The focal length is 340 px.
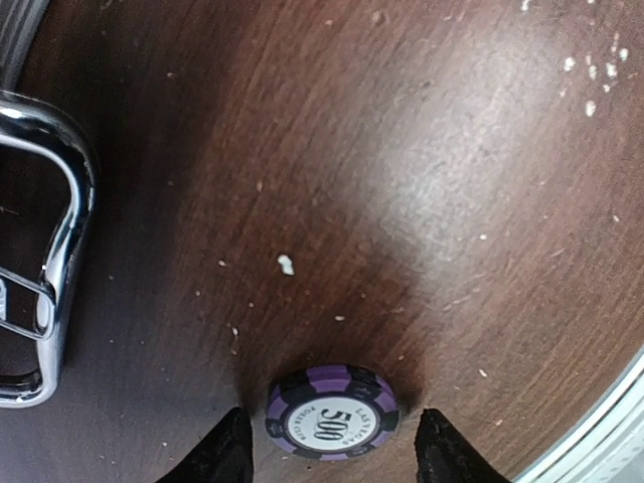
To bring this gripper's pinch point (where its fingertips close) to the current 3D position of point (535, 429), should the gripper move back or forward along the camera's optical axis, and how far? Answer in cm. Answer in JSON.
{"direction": "forward", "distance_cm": 2.3}

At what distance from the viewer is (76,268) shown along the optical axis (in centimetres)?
6.9

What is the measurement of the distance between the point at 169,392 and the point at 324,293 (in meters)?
0.062

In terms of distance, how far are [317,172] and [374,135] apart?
1.4cm

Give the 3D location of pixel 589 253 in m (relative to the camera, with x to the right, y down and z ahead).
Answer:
(0.078, 0.000, 0.082)

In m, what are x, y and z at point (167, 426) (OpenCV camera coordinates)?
(-0.057, 0.061, 0.099)

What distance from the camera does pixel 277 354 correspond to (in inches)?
3.45

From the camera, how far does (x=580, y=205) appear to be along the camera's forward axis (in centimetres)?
7.6

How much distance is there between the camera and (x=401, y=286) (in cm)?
8.2

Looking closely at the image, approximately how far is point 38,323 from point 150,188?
0.050 meters

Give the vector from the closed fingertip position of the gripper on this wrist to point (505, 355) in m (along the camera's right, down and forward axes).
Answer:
(0.055, -0.020, 0.002)

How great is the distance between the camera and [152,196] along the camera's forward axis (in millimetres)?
69

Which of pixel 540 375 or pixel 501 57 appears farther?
pixel 540 375

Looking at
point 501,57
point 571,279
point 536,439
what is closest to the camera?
point 501,57

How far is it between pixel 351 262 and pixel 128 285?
0.190 feet

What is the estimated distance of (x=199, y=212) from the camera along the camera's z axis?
0.234 feet

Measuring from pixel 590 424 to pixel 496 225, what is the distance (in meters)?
0.138

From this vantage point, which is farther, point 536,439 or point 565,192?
point 536,439

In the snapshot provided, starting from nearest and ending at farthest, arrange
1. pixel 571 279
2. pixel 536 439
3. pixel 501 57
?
1. pixel 501 57
2. pixel 571 279
3. pixel 536 439

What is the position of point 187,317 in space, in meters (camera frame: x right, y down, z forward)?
(-0.037, 0.017, 0.082)

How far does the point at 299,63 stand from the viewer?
60mm

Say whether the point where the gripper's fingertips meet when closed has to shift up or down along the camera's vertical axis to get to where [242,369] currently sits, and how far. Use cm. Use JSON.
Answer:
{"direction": "up", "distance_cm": 2.0}

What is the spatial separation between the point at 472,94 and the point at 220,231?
0.209 feet

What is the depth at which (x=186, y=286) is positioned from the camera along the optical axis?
0.078m

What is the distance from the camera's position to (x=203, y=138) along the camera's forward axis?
6.5 cm

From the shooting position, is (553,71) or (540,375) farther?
(540,375)

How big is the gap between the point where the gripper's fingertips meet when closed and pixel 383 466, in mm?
43
